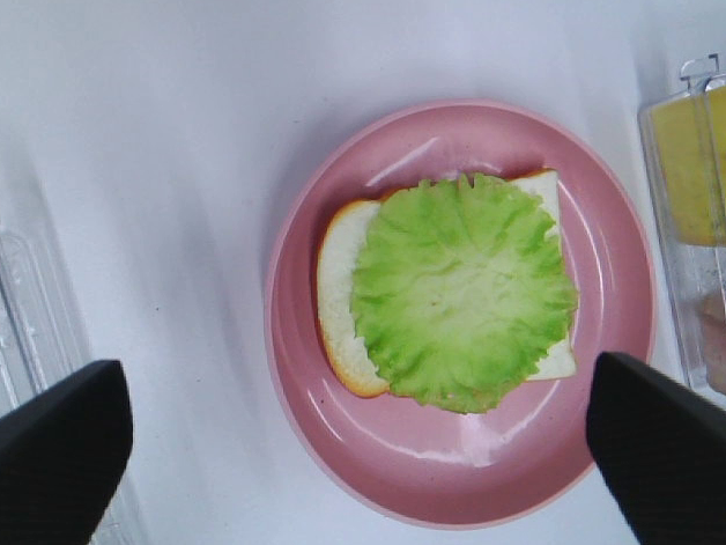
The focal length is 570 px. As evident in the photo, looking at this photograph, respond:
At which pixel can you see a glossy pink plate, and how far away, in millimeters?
(454, 495), 300 millimeters

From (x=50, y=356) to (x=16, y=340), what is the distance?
0.62 inches

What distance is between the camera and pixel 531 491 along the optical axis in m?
0.304

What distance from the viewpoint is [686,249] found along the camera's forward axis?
33.0cm

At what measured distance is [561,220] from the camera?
312 millimetres

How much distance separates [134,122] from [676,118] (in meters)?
0.277

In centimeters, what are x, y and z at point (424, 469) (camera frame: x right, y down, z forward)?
(3.2, 10.2, 30.4)

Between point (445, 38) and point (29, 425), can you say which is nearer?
point (29, 425)

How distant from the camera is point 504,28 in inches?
12.10

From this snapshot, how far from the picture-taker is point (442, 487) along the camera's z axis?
0.988ft

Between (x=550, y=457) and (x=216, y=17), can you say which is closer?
(x=216, y=17)

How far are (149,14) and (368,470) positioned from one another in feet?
0.792

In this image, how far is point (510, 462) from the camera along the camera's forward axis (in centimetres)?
31.3

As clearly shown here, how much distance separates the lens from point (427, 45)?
29.7cm

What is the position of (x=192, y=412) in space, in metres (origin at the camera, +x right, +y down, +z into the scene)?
(-0.083, 0.068, 0.281)

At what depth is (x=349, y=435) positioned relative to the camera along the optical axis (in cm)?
29.2

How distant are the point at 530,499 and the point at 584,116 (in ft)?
0.690

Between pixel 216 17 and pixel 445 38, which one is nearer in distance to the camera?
pixel 216 17
